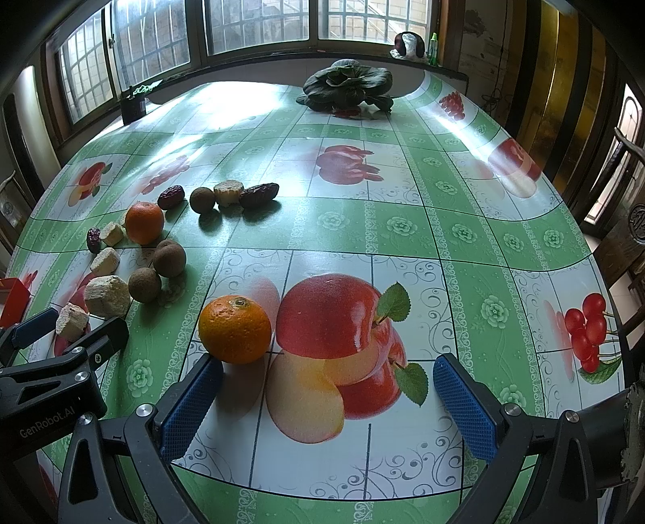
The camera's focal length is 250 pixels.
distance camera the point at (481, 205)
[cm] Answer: 19.3 cm.
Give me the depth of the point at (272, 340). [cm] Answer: 12.2 cm.
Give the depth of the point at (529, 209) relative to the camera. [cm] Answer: 17.7 cm.
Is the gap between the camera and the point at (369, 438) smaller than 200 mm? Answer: Yes.
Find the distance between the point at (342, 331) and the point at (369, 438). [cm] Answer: 5.5 cm.
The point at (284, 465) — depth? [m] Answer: 0.086 m.
